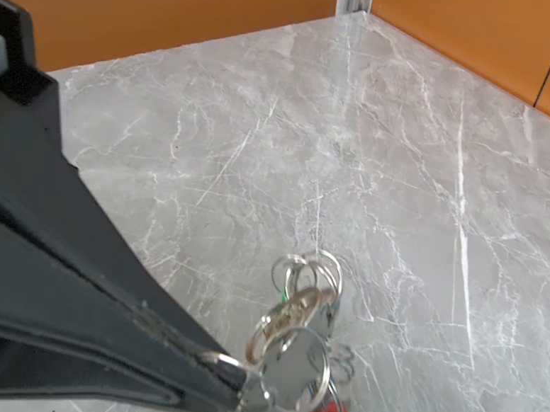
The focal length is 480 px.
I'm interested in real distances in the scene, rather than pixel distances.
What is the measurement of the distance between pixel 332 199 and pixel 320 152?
0.07 metres

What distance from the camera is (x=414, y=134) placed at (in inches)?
19.57

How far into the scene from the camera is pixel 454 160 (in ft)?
1.53

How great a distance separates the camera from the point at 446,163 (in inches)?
18.10

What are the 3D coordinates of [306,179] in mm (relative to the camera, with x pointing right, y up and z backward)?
(29, 21, -431)

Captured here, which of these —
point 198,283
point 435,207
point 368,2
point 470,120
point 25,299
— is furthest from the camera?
point 368,2

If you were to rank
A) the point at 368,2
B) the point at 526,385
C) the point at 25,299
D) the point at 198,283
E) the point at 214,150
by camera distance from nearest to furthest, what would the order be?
1. the point at 25,299
2. the point at 526,385
3. the point at 198,283
4. the point at 214,150
5. the point at 368,2

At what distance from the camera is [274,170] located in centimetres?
43.9

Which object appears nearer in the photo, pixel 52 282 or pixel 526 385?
pixel 52 282

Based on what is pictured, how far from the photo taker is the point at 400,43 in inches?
26.12

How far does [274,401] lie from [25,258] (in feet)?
0.22

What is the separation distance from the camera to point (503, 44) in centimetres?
60.9

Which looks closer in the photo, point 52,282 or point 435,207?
point 52,282

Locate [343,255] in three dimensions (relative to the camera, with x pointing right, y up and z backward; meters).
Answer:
(0.053, -0.036, -0.363)

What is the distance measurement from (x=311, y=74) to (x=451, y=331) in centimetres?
35.7

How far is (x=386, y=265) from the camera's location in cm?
35.6

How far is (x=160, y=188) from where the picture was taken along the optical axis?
411mm

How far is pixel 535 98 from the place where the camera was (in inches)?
23.25

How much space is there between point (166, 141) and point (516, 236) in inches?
12.65

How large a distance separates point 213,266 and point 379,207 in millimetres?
151

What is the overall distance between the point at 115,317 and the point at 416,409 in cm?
22.5

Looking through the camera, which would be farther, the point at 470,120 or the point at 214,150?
the point at 470,120

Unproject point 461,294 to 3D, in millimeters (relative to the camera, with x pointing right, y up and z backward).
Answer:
(136, -61, -339)
